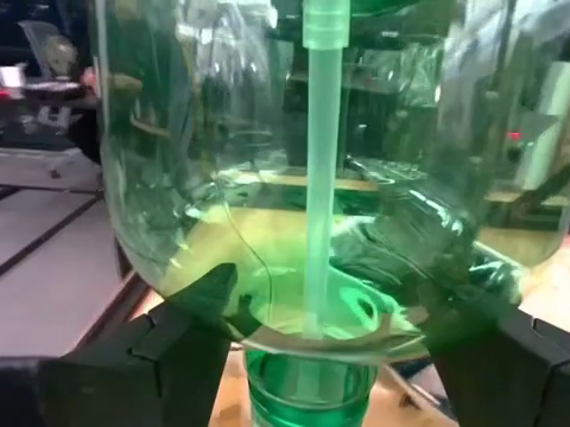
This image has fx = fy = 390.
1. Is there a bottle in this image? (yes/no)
yes
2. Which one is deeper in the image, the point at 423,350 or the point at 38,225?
the point at 38,225
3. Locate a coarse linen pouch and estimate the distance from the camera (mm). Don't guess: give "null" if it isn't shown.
null
